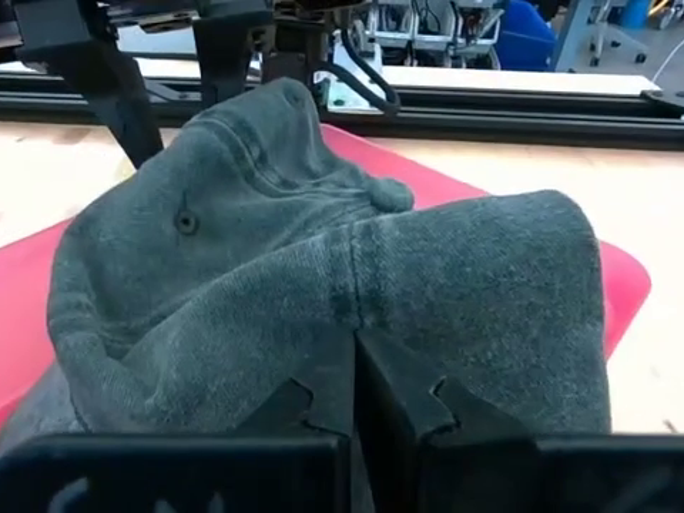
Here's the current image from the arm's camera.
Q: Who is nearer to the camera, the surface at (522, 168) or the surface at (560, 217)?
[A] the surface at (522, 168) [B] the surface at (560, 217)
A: B
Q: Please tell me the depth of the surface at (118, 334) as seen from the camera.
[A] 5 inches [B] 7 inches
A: A
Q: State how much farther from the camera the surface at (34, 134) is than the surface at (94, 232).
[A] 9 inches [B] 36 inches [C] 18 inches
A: A
